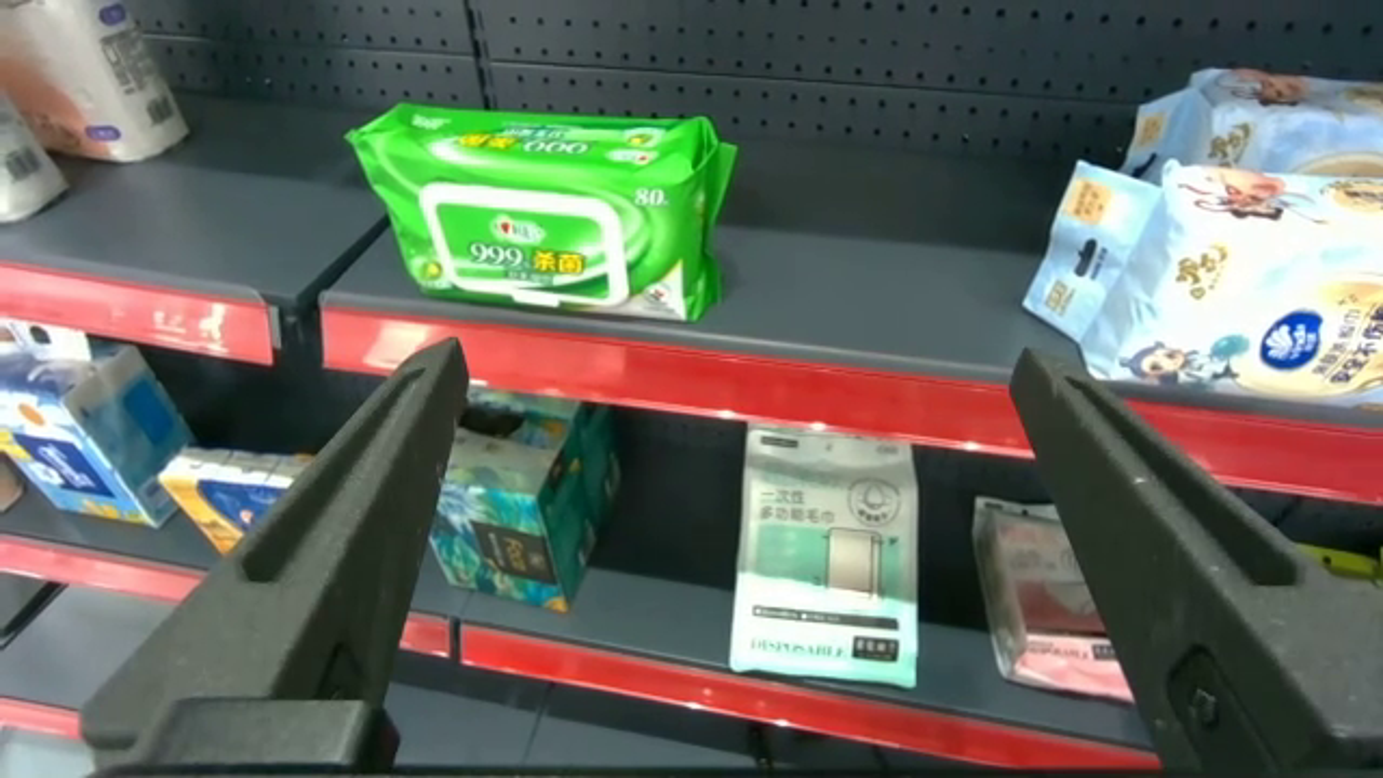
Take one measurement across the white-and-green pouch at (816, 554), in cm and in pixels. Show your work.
Actual span: about 17.0 cm
Endpoints: (741, 549), (917, 563)
Span in the image = sqrt((917 - 741)^2 + (563 - 549)^2) = 177 px
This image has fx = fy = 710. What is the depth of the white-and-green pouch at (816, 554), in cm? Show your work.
Depth = focal length * actual span / span in the image = 710 * 17.0 / 177 = 68.2 cm
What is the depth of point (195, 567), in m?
0.85
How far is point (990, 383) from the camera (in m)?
0.39
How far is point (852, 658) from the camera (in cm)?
65.8
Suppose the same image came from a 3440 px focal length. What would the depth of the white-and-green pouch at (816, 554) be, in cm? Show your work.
Depth = focal length * actual span / span in the image = 3440 * 17.0 / 177 = 330.4 cm
